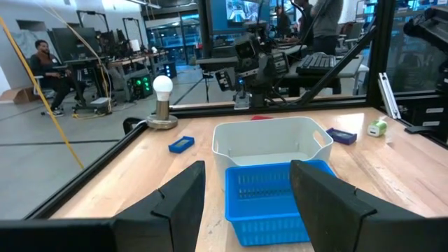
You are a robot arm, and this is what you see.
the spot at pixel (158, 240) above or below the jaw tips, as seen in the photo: below
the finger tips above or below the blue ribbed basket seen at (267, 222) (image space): above
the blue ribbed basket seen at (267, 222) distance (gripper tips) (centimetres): 17
